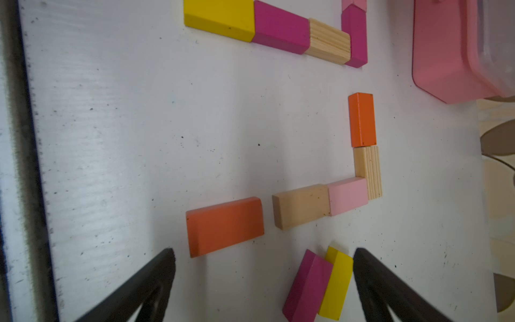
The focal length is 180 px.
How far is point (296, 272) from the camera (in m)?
0.186
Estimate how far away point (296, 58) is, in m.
0.200
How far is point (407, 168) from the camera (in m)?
0.293
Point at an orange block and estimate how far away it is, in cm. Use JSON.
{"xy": [222, 225], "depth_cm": 14.1}
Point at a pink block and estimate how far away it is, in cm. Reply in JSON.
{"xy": [281, 28], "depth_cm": 17.9}
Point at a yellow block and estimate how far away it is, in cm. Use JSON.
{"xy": [222, 17], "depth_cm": 15.3}
